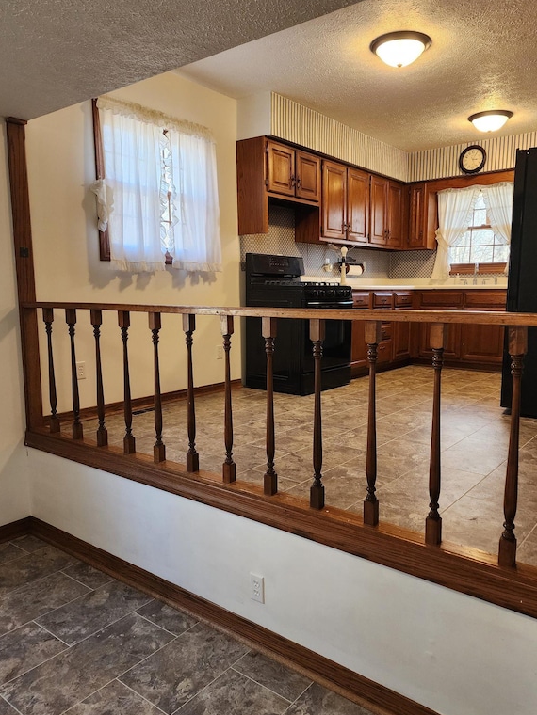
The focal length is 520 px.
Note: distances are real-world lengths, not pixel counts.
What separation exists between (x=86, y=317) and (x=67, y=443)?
1.00m

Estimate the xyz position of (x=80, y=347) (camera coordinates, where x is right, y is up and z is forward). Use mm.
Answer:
(-1215, 63, 3427)

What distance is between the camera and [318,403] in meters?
1.78

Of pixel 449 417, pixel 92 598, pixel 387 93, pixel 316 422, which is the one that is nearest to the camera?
pixel 316 422

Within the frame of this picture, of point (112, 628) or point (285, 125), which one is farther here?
point (285, 125)

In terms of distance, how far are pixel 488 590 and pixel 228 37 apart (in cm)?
192

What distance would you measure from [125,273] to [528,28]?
298 centimetres

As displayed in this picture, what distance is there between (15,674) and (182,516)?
777 mm

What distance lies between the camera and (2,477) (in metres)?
2.87

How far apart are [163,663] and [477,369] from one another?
16.2 ft

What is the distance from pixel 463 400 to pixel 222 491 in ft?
9.43

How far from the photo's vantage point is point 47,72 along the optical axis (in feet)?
6.99

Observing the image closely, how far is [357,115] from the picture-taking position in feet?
16.2

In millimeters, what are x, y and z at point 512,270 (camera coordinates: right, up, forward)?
(1645, 588, 3513)

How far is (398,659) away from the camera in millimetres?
1600

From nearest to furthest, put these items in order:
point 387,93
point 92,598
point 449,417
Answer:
point 92,598 → point 449,417 → point 387,93

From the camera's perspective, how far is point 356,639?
1.69 metres

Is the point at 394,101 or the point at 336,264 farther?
the point at 336,264

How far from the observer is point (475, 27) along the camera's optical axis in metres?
3.16

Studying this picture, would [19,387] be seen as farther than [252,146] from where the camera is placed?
No

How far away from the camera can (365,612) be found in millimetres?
1665

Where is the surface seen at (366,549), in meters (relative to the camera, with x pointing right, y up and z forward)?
(0.31, -0.61, 1.64)

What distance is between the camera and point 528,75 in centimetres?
394
